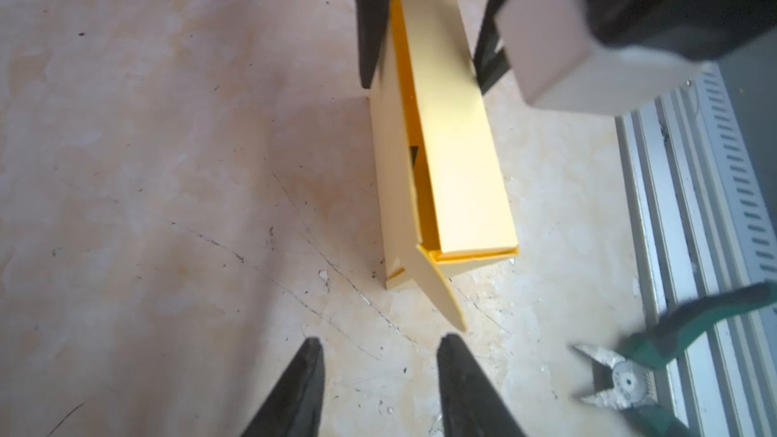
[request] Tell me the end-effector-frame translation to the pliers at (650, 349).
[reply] right: 7.2in / down: 4.4in / forward: 3.2in
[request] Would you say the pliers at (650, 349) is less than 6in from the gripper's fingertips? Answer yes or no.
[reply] no
